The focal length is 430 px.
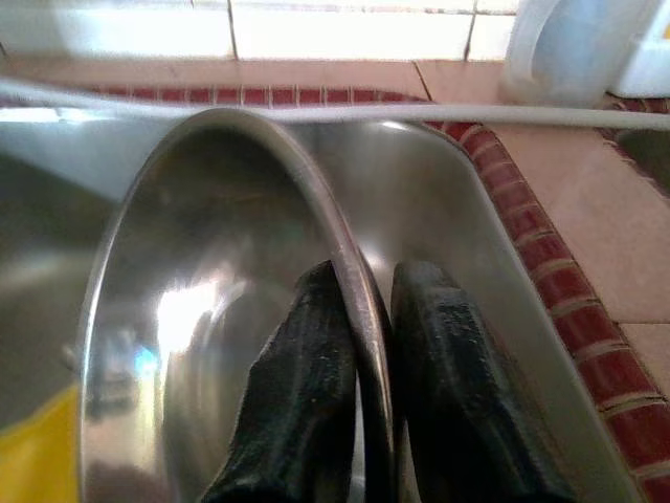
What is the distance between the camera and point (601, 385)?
0.140 meters

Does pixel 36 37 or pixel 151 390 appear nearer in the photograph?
pixel 151 390

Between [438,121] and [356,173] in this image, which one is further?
[356,173]

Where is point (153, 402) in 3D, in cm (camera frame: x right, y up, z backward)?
(-7.5, -6.5, -17.2)

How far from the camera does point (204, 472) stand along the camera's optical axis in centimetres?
15.4

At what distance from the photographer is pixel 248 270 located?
0.157 meters

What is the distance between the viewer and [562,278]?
17.2 cm

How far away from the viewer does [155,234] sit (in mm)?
168

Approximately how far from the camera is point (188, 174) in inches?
5.82

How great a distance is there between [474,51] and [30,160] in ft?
1.153

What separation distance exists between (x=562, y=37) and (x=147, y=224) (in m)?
0.243

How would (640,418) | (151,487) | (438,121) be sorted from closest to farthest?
(640,418) < (151,487) < (438,121)

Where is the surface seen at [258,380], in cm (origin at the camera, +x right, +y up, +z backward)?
(-1.1, -2.0, -6.2)

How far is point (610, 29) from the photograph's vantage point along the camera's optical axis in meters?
0.239

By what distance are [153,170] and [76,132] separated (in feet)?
0.605

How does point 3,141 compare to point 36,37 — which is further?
point 36,37

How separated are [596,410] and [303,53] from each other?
0.313m

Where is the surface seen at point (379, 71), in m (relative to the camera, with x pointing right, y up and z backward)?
(0.034, 0.132, -0.324)

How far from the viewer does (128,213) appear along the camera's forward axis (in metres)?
0.167

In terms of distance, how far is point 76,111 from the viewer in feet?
0.932

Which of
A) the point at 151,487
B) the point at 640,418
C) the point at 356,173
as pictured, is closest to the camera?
the point at 640,418

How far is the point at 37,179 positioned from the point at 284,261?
0.270 metres

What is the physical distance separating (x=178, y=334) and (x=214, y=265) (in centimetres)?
3.5
